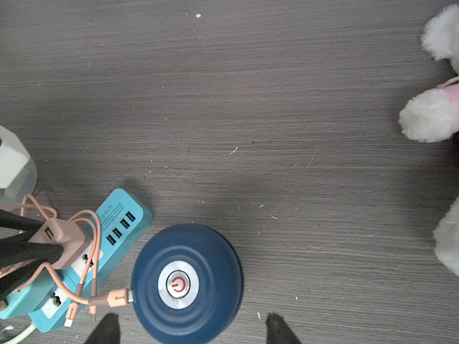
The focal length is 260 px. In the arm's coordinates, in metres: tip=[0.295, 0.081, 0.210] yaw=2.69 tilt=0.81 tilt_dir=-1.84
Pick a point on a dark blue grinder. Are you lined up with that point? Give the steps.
Dark blue grinder: pixel (187, 285)
Going straight down, the gripper lands at: (228, 302)
Gap right in the image ≈ -0.027 m
Gap up in the image ≈ 0.010 m
Image right, in the arm's axes = (cos(yaw), sin(yaw)) = (cos(2.69), sin(2.69)) = (-0.900, 0.436)
Image up, in the arm's axes = (-sin(yaw), cos(yaw)) = (-0.436, -0.900)
Move = gap right × image right + gap up × image up = -0.027 × (-0.900, 0.436) + 0.010 × (-0.436, -0.900) = (0.020, -0.021) m
Target = tip + move = (0.295, 0.081) + (0.020, -0.021) = (0.315, 0.060) m
Length of the move = √(0.020² + (-0.021)²) = 0.029 m
Lined up (within 0.02 m)? 0.029 ≥ 0.02, so no
